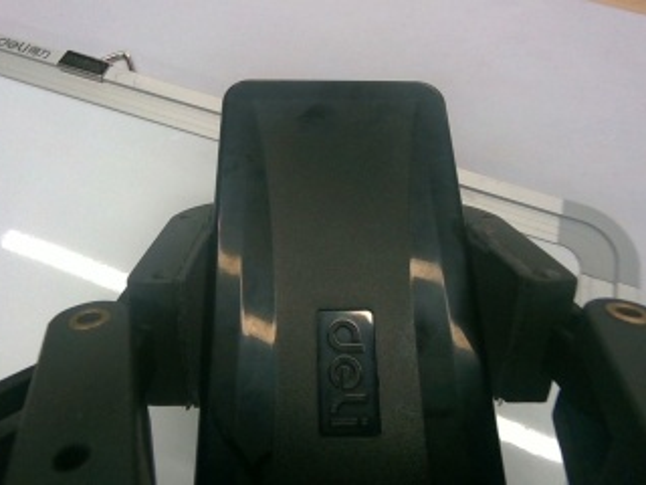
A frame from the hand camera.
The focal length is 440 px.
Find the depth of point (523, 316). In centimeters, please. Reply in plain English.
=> From the lens, point (523, 316) is about 7.3 cm away.
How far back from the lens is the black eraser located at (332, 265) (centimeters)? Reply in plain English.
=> The black eraser located at (332, 265) sits 8.3 cm from the camera.
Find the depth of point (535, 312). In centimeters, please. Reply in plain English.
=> From where the picture was taken, point (535, 312) is about 7.3 cm away.
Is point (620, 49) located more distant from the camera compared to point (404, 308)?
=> Yes.
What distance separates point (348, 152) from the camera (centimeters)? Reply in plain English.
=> The range from the camera to point (348, 152) is 9.5 cm.
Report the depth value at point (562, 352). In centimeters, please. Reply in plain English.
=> In this image, the depth of point (562, 352) is roughly 7.3 cm.
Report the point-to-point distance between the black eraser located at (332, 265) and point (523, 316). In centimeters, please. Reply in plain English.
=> The real-world distance between the black eraser located at (332, 265) and point (523, 316) is approximately 3.4 cm.
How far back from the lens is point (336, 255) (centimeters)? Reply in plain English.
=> The image puts point (336, 255) at a depth of 8.4 cm.
